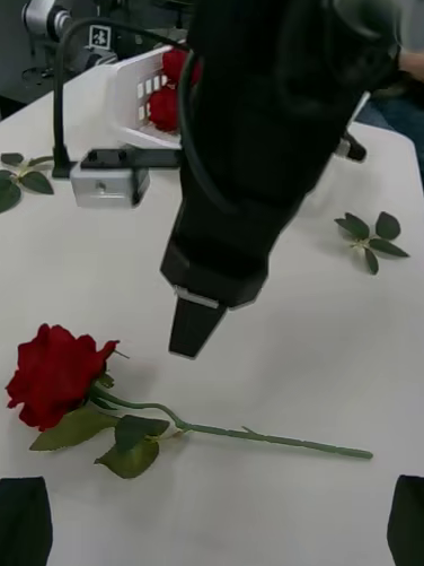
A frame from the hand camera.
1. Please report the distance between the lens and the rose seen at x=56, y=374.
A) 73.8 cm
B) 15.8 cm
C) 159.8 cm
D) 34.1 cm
D
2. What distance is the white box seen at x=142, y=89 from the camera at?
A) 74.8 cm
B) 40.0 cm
A
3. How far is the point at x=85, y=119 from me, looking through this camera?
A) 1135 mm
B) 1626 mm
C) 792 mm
C
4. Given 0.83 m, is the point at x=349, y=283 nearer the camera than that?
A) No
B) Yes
B
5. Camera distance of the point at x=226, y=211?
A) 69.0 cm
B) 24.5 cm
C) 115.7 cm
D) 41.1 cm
B
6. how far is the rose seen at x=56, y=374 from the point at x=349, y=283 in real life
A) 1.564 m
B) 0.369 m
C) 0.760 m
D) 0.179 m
B
